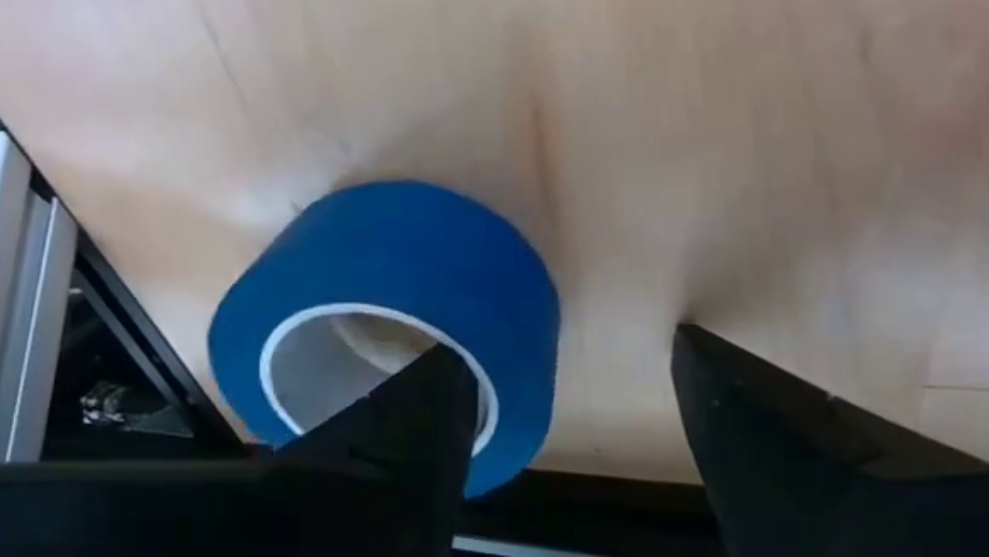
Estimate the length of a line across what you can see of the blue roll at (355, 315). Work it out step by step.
True span ≈ 5.6 cm
Endpoints: (234, 284), (556, 369)
Apparent span = √((556 − 234)² + (369 − 284)²) = 333 px
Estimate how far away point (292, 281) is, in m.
0.09
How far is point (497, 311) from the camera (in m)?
0.09
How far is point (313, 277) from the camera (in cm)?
8.7
